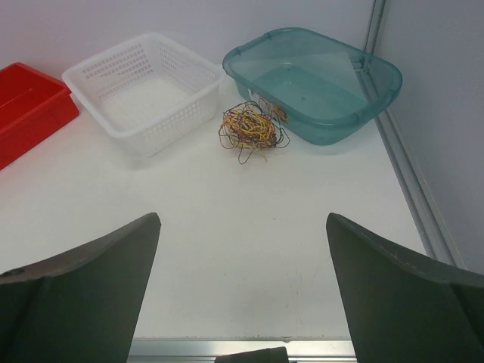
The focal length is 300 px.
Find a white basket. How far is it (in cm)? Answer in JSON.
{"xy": [148, 90], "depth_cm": 78.8}
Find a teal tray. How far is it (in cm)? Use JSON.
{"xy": [305, 76], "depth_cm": 75.7}
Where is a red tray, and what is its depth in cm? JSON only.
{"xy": [23, 98], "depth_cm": 85.5}
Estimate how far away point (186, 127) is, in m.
0.626
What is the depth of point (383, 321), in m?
0.088
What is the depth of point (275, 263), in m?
0.459
